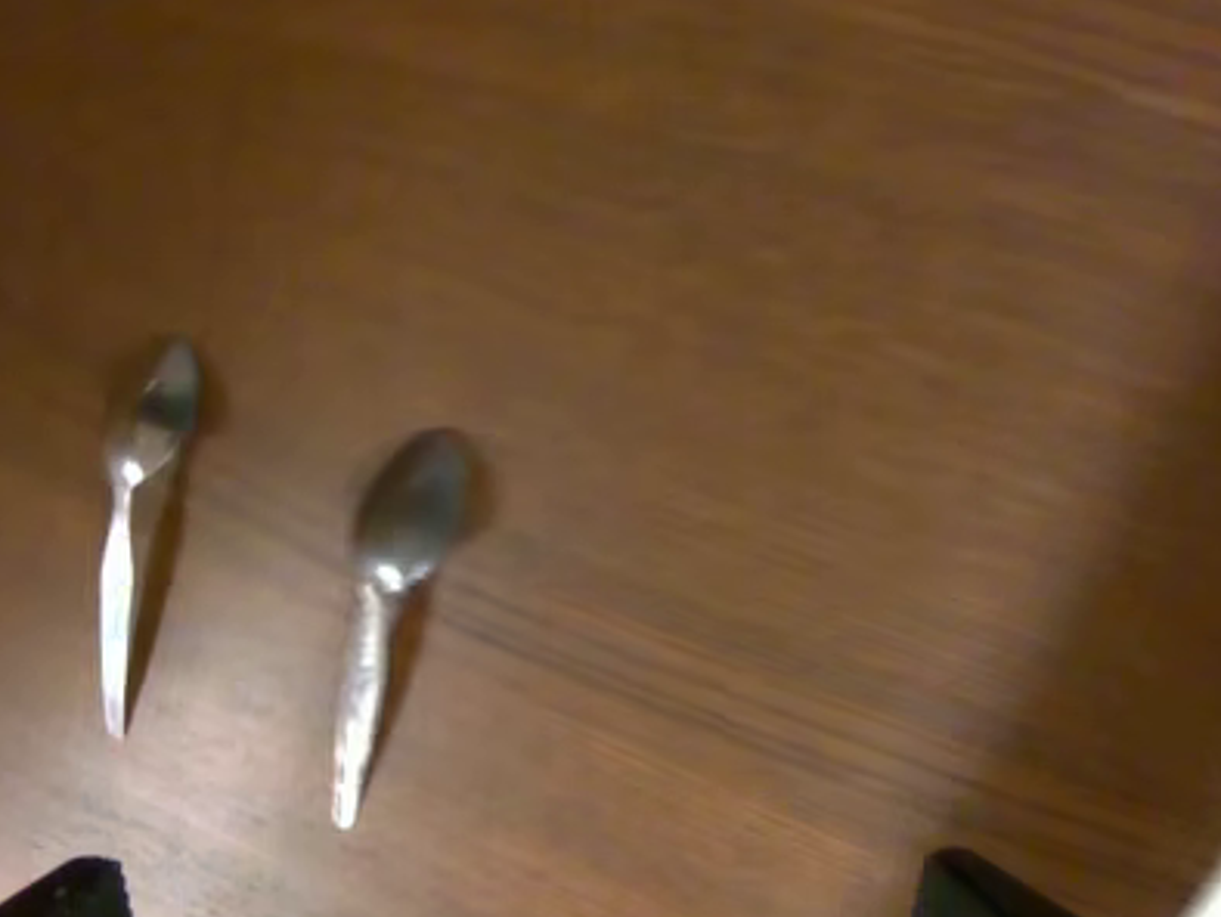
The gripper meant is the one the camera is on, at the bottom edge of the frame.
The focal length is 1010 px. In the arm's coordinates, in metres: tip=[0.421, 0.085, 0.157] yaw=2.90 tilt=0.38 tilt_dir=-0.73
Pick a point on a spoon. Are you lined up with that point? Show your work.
Spoon: at (413, 506)
Spot straight below the gripper: (750, 514)
Gap right in the picture ≈ -0.086 m
Gap up in the picture ≈ -0.004 m
Picture right, in the arm's axes = (cos(yaw), sin(yaw)) = (cos(2.90), sin(2.90)) = (-0.971, 0.239)
Picture up, in the arm's axes = (-sin(yaw), cos(yaw)) = (-0.239, -0.971)
Move = gap right · picture right + gap up · picture up = -0.086 · (-0.971, 0.239) + (-0.004) · (-0.239, -0.971) = (0.084, -0.017) m
Goal = tip + move = (0.421, 0.085) + (0.084, -0.017) = (0.505, 0.068) m
Length of the move = √(0.084² + (-0.017)²) = 0.086 m
Lined up (within 0.02 m)? 0.086 ≥ 0.02, so no
